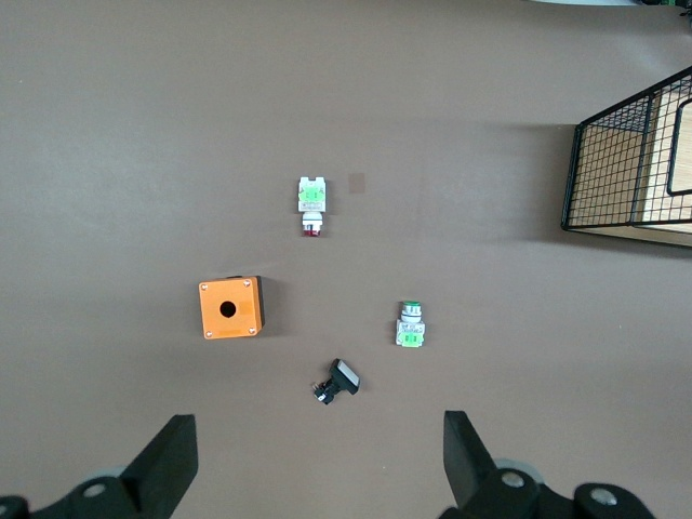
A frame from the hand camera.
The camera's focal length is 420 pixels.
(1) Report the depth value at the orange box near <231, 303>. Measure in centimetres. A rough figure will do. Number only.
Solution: 56
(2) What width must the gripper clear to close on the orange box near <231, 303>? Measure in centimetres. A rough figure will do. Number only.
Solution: 8
